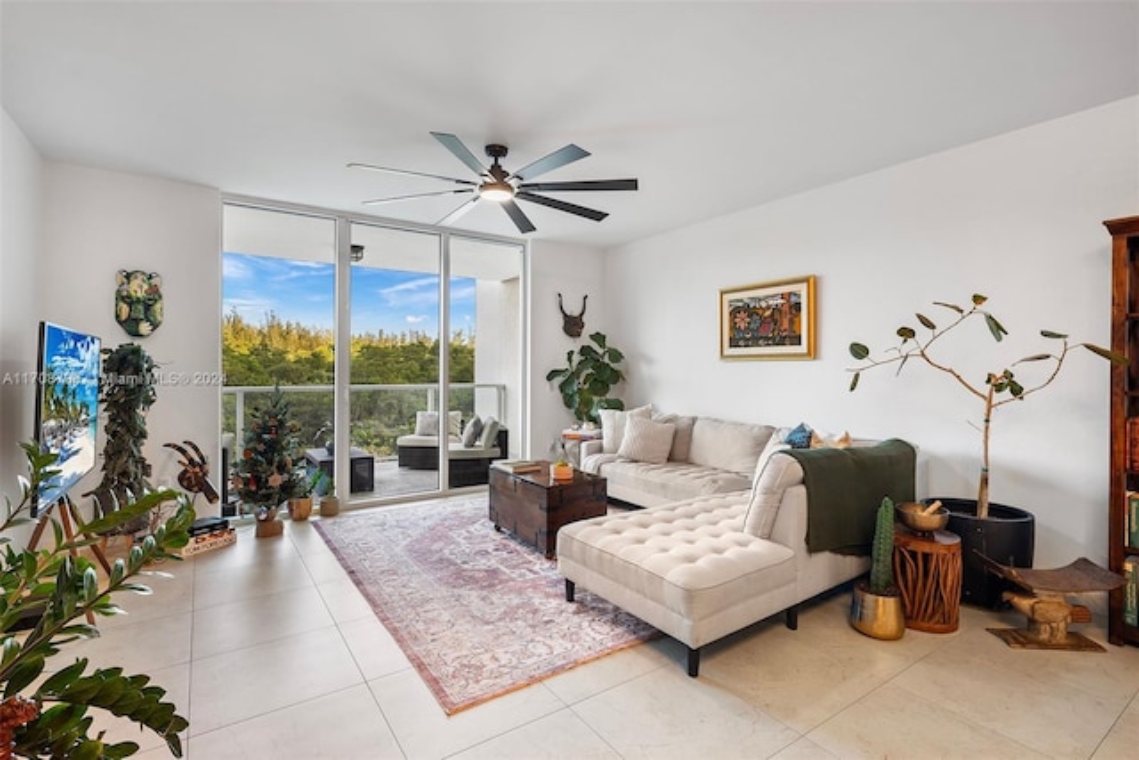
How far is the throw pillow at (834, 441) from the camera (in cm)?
367.4
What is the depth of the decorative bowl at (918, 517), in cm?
275.6
